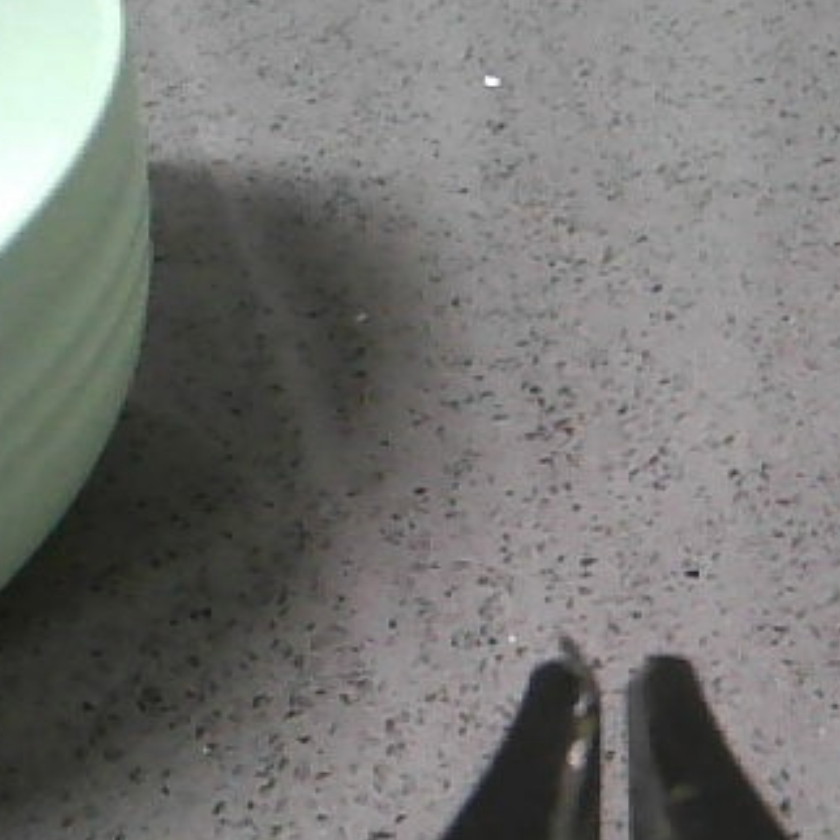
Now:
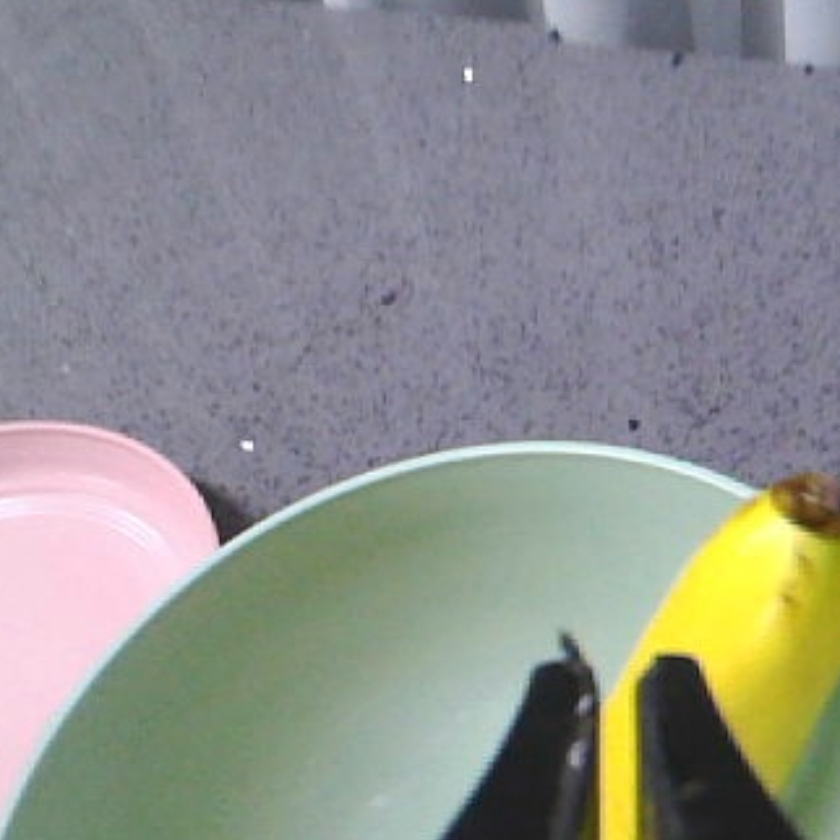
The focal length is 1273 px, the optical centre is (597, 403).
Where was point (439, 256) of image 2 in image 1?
out of view
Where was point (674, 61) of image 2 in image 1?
out of view
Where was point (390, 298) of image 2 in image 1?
out of view
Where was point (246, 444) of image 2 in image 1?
out of view
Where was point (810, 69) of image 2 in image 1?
out of view
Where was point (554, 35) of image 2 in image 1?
out of view
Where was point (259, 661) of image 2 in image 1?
out of view
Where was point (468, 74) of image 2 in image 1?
out of view
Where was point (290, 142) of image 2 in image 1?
out of view
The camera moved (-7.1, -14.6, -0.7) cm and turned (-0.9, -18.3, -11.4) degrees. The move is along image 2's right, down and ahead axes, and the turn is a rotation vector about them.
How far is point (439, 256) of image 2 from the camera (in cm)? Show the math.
Same point in image 1: out of view, so can't triangulate
Estimated depth: about 52.8 cm
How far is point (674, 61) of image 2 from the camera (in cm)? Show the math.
Same point in image 1: out of view, so can't triangulate
Estimated depth: about 60.8 cm
